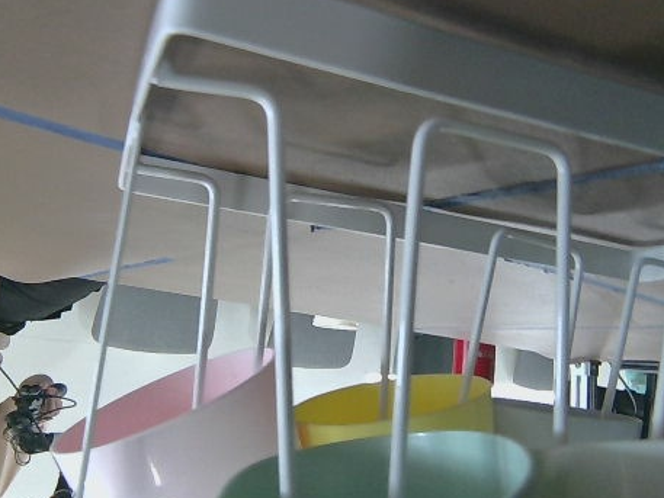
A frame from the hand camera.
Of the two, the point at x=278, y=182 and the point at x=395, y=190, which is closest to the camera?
The point at x=278, y=182.

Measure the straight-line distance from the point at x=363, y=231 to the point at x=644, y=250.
Approximately 13.5 cm.

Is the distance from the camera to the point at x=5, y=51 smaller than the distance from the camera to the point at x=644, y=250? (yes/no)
Yes.

